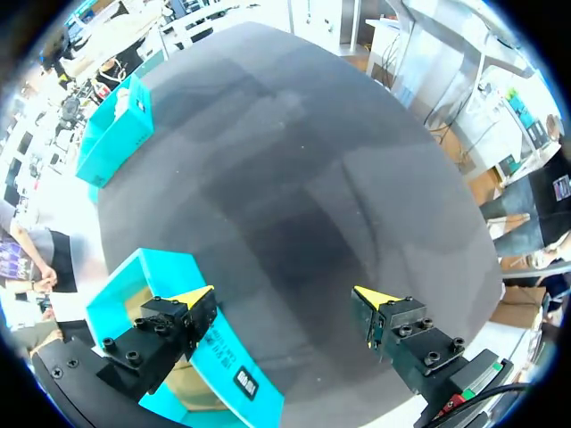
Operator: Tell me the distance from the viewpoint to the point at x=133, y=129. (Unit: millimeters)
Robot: 373
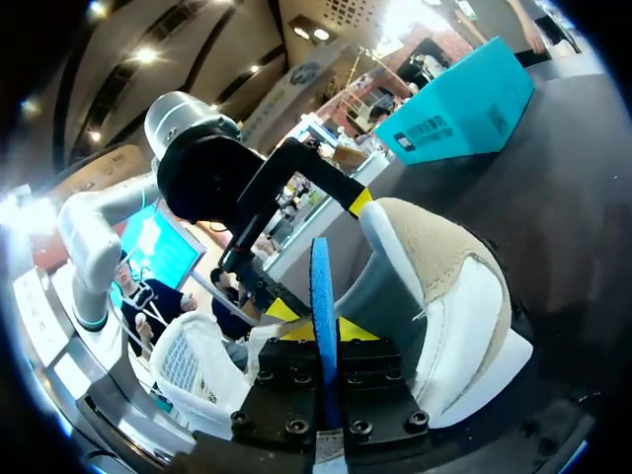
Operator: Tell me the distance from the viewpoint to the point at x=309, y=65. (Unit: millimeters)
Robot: 4658
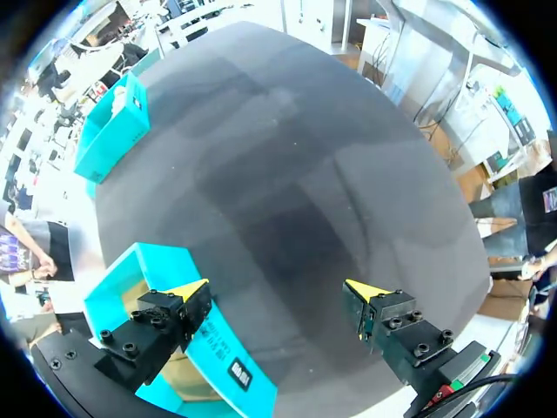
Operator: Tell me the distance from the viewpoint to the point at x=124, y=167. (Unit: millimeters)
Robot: 423
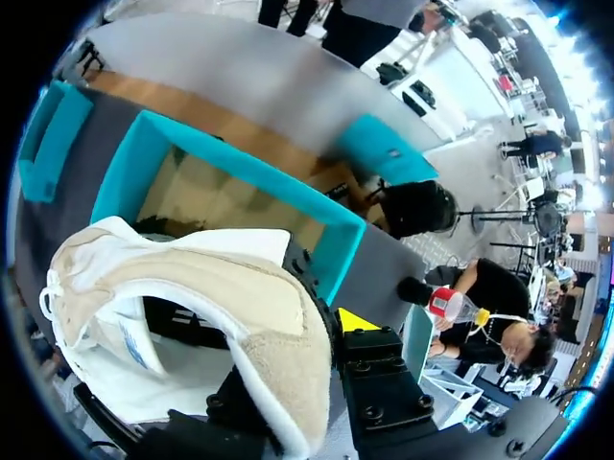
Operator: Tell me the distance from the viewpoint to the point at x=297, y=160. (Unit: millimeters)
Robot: 1067
